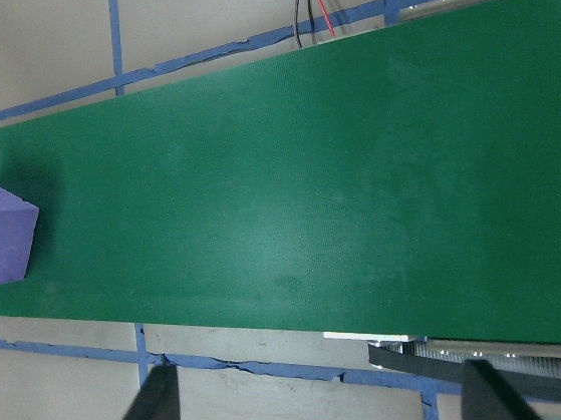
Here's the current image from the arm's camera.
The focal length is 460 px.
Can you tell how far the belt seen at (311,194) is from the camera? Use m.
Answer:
0.244 meters
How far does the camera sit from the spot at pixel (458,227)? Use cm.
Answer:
21.2 centimeters
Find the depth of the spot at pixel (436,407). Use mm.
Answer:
287 millimeters
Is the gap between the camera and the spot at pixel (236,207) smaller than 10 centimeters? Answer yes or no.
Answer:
no
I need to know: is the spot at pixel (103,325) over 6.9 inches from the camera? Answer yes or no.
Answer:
yes
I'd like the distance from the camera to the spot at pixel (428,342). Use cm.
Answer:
22.5 centimeters
